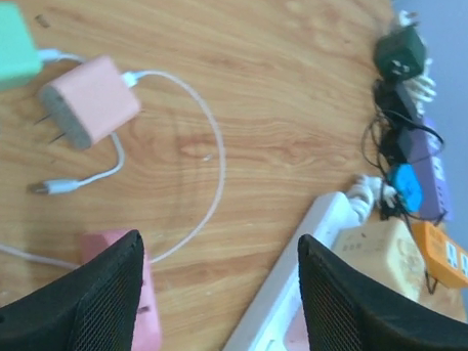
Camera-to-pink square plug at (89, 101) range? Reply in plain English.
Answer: The camera is separated from the pink square plug at (89, 101) by 9.8 inches.
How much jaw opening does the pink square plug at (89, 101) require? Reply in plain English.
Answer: The span of the pink square plug at (89, 101) from edge to edge is 1.9 inches.
